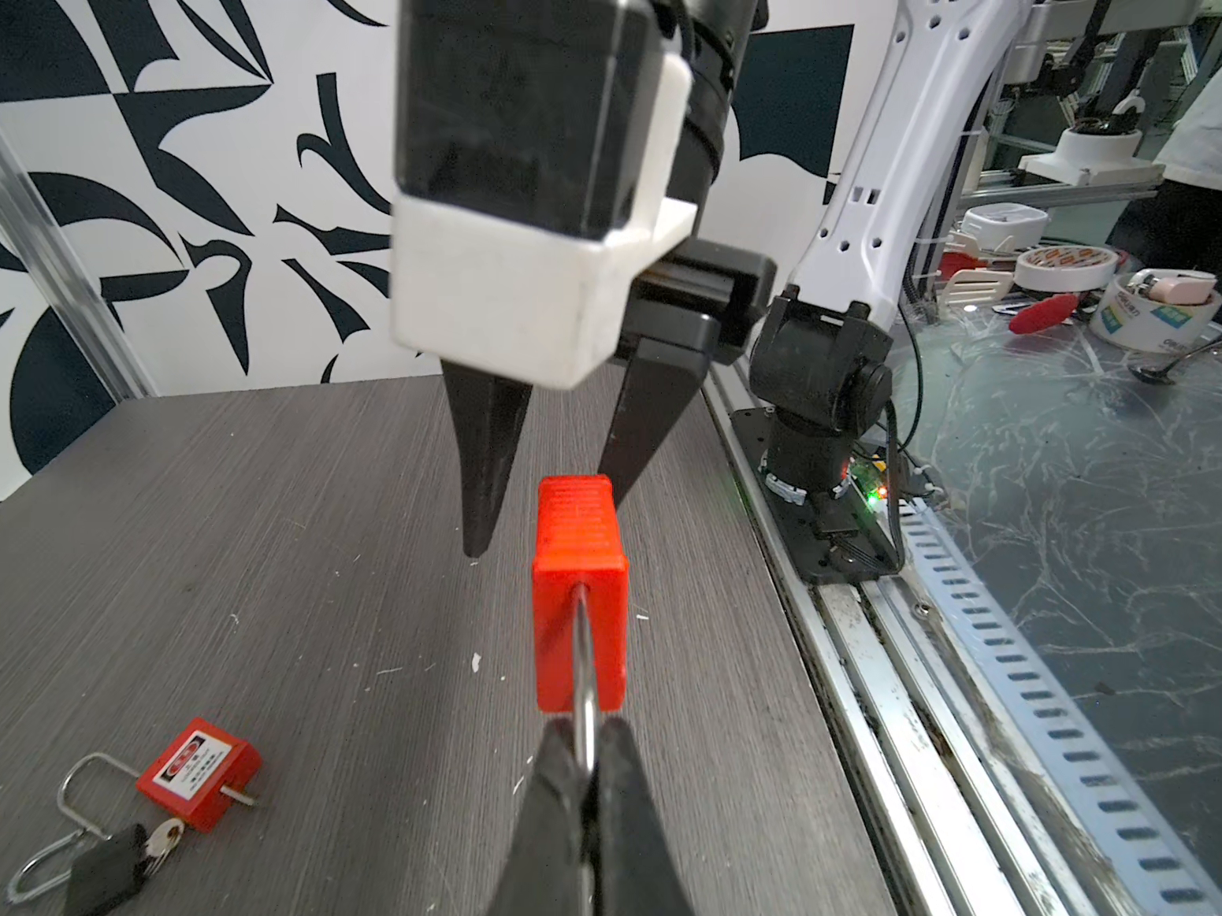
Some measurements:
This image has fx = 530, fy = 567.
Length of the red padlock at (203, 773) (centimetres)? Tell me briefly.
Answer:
Probably 5.6 cm.
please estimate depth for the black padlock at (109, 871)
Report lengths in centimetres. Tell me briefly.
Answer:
Approximately 26.2 cm.
